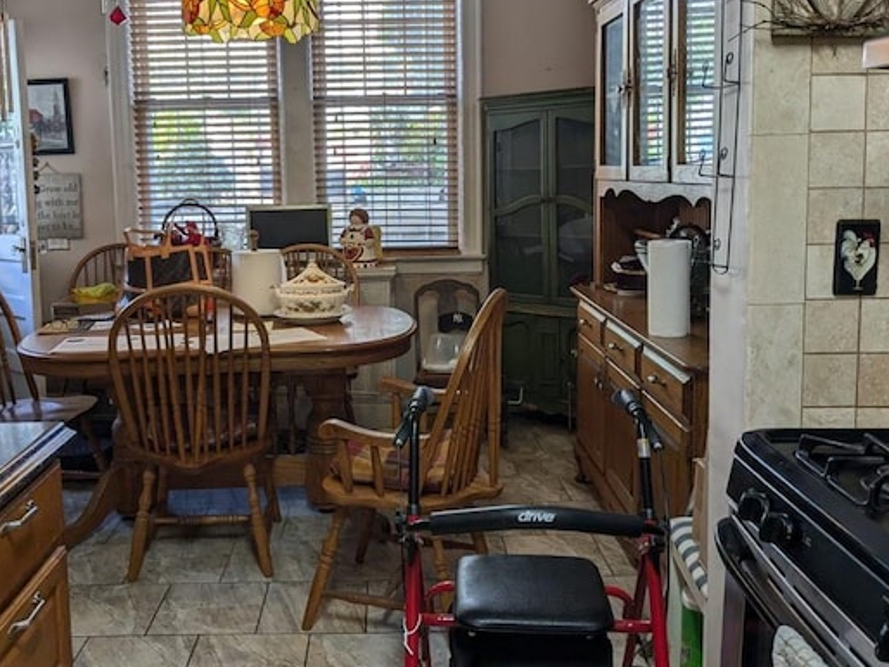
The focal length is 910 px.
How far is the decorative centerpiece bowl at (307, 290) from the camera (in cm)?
344.9
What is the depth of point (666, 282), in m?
2.723
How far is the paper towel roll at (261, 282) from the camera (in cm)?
358.6
